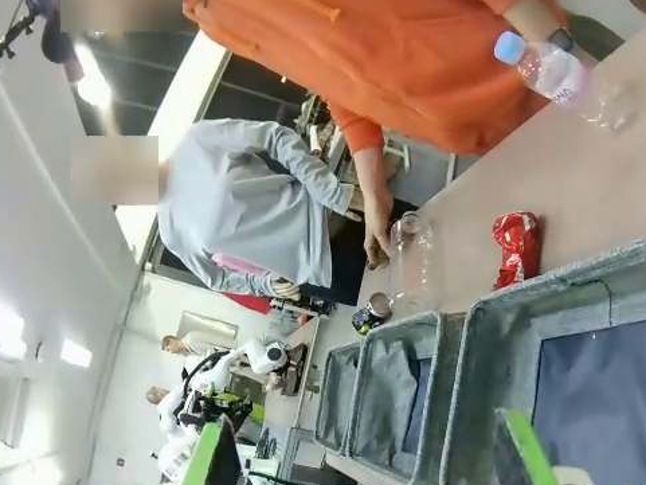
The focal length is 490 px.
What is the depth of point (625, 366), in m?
0.380
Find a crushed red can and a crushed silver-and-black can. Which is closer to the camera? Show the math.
Crushed red can: pixel (515, 230), depth ≈ 57.8 cm
Crushed silver-and-black can: pixel (376, 308), depth ≈ 102.9 cm
Comparison: 57.8 < 102.9
Closer: crushed red can
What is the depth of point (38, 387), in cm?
316.3
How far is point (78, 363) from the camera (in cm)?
397.1
